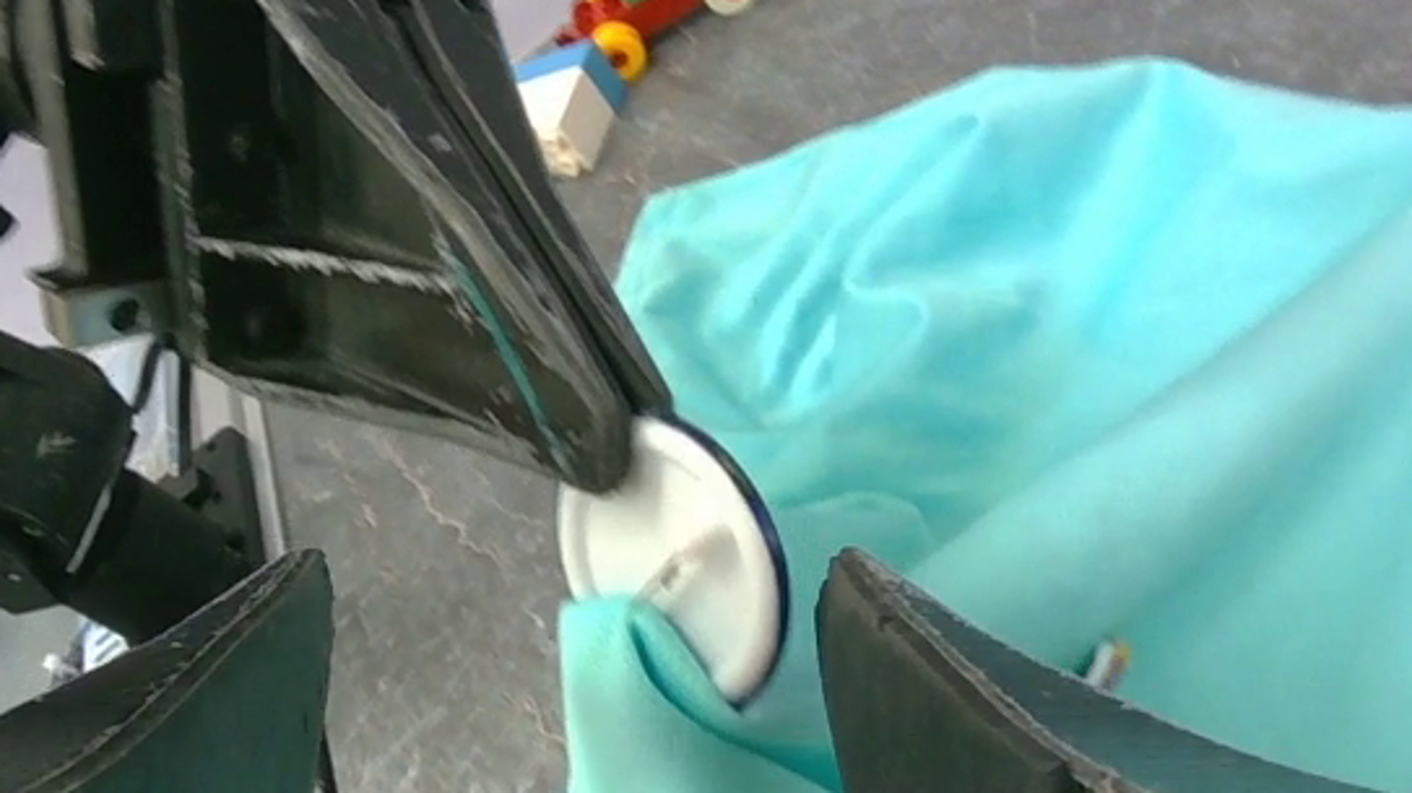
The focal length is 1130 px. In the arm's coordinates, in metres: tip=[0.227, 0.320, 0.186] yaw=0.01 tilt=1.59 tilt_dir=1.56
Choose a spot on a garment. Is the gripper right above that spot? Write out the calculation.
Garment: at (1192, 349)
Going straight down, the gripper lands at: (611, 605)
Error right in the image ≈ 0.094 m
Error up in the image ≈ 0.119 m
Image right, in the arm's axes = (cos(yaw), sin(yaw)) = (cos(0.01), sin(0.01)) = (1.000, 0.010)
Image up, in the arm's axes = (-sin(yaw), cos(yaw)) = (-0.010, 1.000)
Move = error right · image right + error up · image up = 0.094 · (1.000, 0.010) + 0.119 · (-0.010, 1.000) = (0.093, 0.120) m
Target = tip + move = (0.227, 0.320) + (0.093, 0.120) = (0.320, 0.440) m
Length of the move = √(0.093² + 0.120²) = 0.152 m
Lined up (within 0.02 m)? 0.152 ≥ 0.02, so no
